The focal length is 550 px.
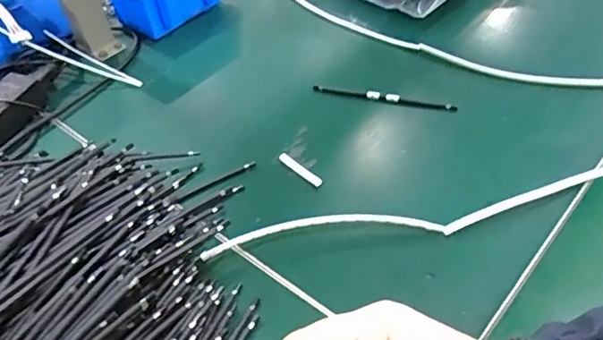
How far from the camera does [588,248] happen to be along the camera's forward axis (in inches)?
69.80

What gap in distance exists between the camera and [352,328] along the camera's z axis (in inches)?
8.88

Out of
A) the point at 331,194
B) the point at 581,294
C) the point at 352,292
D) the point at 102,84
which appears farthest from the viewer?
the point at 581,294

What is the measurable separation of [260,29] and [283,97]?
14.1cm

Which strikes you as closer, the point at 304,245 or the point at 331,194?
the point at 304,245

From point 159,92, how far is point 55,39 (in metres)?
0.16

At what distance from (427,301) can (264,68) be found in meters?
0.36

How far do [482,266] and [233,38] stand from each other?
44.1cm

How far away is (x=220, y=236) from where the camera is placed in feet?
1.62

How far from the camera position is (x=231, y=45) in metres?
0.71

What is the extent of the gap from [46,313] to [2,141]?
0.986 ft

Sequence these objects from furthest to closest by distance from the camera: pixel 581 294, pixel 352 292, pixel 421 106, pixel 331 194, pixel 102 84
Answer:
1. pixel 581 294
2. pixel 102 84
3. pixel 421 106
4. pixel 331 194
5. pixel 352 292

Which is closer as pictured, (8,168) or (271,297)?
(271,297)

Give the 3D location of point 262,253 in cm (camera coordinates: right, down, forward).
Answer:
(-3.3, 7.2, 47.1)

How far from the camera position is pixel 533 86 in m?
0.59

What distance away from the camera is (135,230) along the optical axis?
1.384 ft

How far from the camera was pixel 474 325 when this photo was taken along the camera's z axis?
41.3 cm

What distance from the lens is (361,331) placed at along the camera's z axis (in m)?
0.22

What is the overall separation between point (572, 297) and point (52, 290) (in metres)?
1.89

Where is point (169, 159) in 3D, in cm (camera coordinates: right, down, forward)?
(-13.1, -1.0, 54.8)

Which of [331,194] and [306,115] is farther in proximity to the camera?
[306,115]

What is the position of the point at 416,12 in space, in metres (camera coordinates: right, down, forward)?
(0.145, -0.199, 0.695)

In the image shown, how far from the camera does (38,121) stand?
2.079ft
